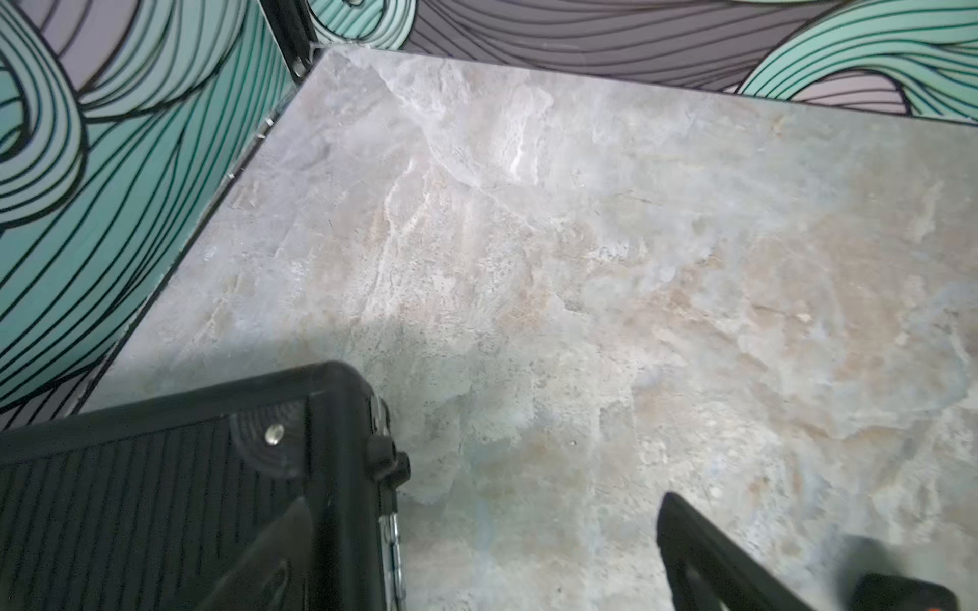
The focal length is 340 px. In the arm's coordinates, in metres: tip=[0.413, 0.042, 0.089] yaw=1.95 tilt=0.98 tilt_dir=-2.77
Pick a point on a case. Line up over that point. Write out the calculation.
Case: pixel (158, 476)
Going straight down, the gripper lands at: (482, 510)
Error right in the image ≈ -0.113 m
Error up in the image ≈ 0.010 m
Image right, in the arm's axes = (cos(yaw), sin(yaw)) = (cos(1.95), sin(1.95)) = (-0.370, 0.929)
Image up, in the arm's axes = (-sin(yaw), cos(yaw)) = (-0.929, -0.370)
Move = error right × image right + error up × image up = -0.113 × (-0.370, 0.929) + 0.010 × (-0.929, -0.370) = (0.033, -0.109) m
New position = tip + move = (0.413, 0.042) + (0.033, -0.109) = (0.446, -0.067) m
Length of the move = √(0.033² + (-0.109)²) = 0.114 m
Lined up to begin with (within 0.02 m)? 0.114 ≥ 0.02, so no
